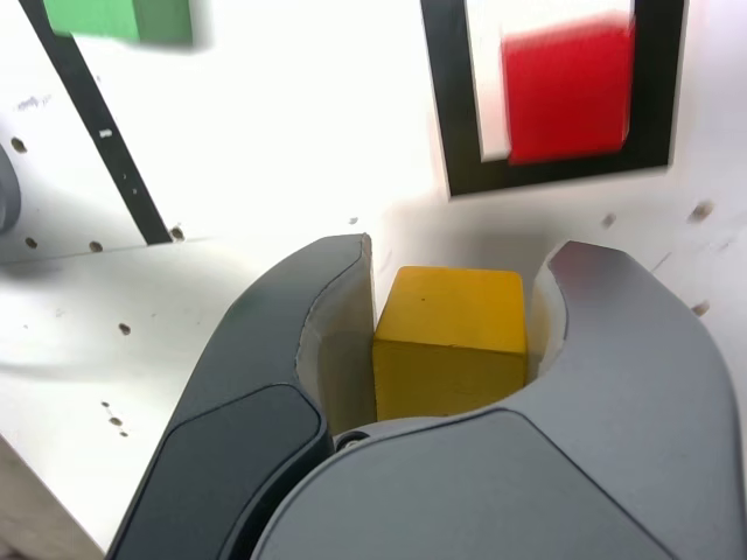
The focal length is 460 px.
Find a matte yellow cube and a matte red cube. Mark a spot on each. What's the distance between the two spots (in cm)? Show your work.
Matte yellow cube: pixel (449, 338), depth ≈ 11.6 cm
Matte red cube: pixel (569, 75), depth ≈ 15.6 cm
Difference across the image ≈ 9.8 cm
Depth difference = 15.6 - 11.6 = 4.0 cm
Total distance = √(difference across the image² + depth difference²) = √(9.8² + 4.0²) = 10.6 cm
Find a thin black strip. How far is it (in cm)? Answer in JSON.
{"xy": [63, 53], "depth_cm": 23.0}
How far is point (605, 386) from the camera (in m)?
0.07
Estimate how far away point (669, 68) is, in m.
0.18
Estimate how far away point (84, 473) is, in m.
0.46
